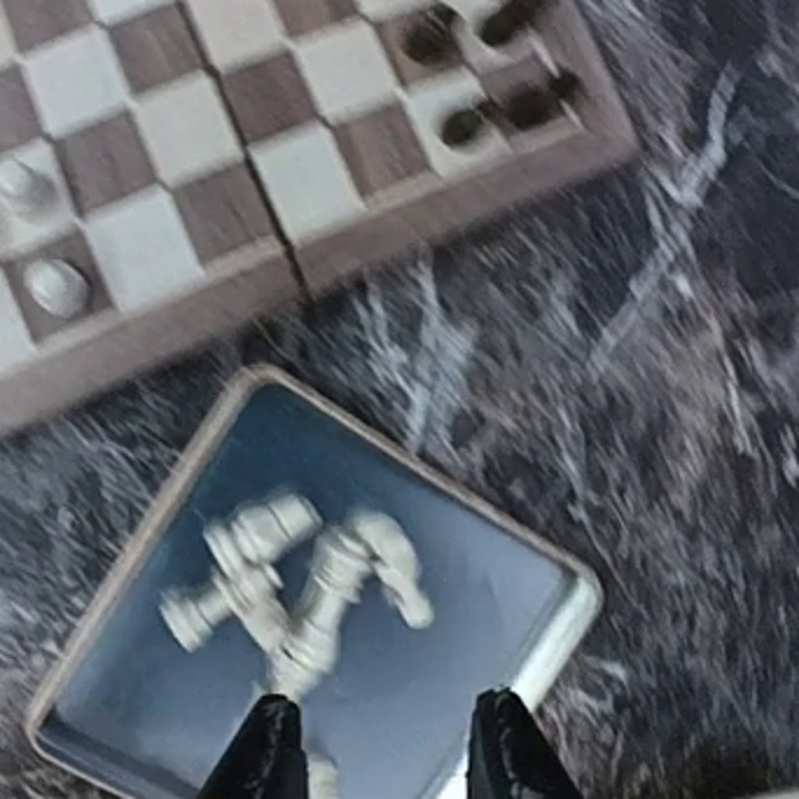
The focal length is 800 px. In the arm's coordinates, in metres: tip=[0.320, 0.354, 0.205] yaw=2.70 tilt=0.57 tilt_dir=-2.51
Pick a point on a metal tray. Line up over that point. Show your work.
Metal tray: pixel (139, 716)
Going straight down, the gripper lands at: (233, 494)
Gap right in the picture ~ -0.040 m
Gap up in the picture ~ -0.086 m
Picture right, in the arm's axes = (cos(yaw), sin(yaw)) = (cos(2.70), sin(2.70)) = (-0.904, 0.427)
Picture up, in the arm's axes = (-sin(yaw), cos(yaw)) = (-0.427, -0.904)
Move = gap right * picture right + gap up * picture up = -0.040 * (-0.904, 0.427) + (-0.086) * (-0.427, -0.904) = (0.073, 0.061) m
Target = tip + move = (0.320, 0.354) + (0.073, 0.061) = (0.393, 0.415) m
Length of the move = sqrt(0.073**2 + 0.061**2) = 0.095 m
Lined up before the move (within 0.02 m)? 0.095 >= 0.02, so no
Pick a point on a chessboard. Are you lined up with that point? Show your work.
Chessboard: pixel (237, 38)
Going straight down, the gripper lands at: (233, 494)
Gap right in the picture ~ -0.003 m
Gap up in the picture ~ 0.157 m
Picture right, in the arm's axes = (cos(yaw), sin(yaw)) = (cos(2.70), sin(2.70)) = (-0.904, 0.427)
Picture up, in the arm's axes = (-sin(yaw), cos(yaw)) = (-0.427, -0.904)
Move = gap right * picture right + gap up * picture up = -0.003 * (-0.904, 0.427) + 0.157 * (-0.427, -0.904) = (-0.064, -0.143) m
Target = tip + move = (0.320, 0.354) + (-0.064, -0.143) = (0.256, 0.211) m
Length of the move = sqrt((-0.064)**2 + (-0.143)**2) = 0.157 m
Lined up (within 0.02 m)? 0.157 >= 0.02, so no
